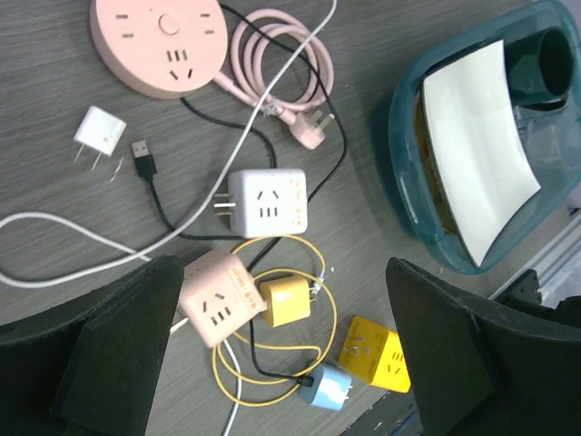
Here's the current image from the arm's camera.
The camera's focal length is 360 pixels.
<question>Quick check: fingertips to the yellow cube socket at (372,353), along the approach axis, how far (cm)?</question>
<answer>Approx. 4.9 cm</answer>
<question>Please report the left/right offset of the yellow cube socket at (372,353) from the gripper. I need it in cm.</question>
<answer>9.0 cm right</answer>
